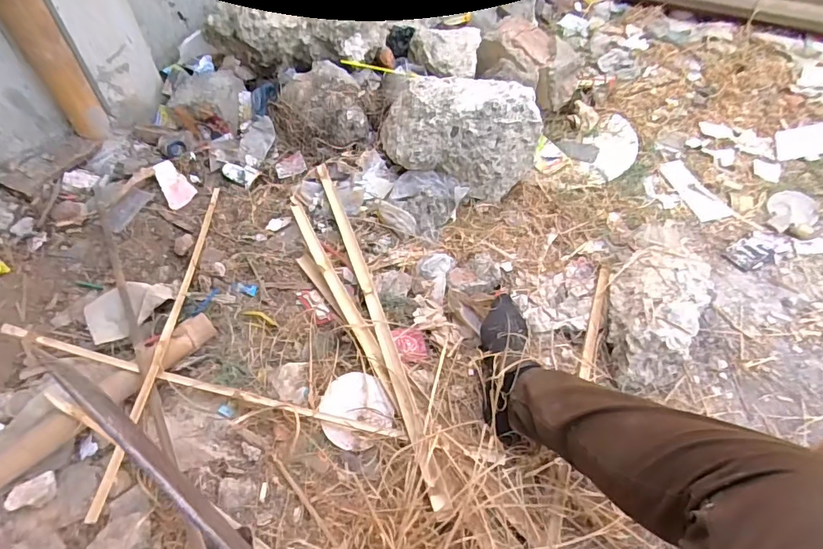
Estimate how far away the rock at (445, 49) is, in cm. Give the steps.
Edge pixels: (409, 47), (478, 47)
Actual size ~ 18.6 cm
Size in pixels = 478 - 409 = 69 px
Focal length ~ 470 px
Distance from the camera = focal length * actual size / size in pixels = 470 * 18.6 / 69 = 126.7 cm
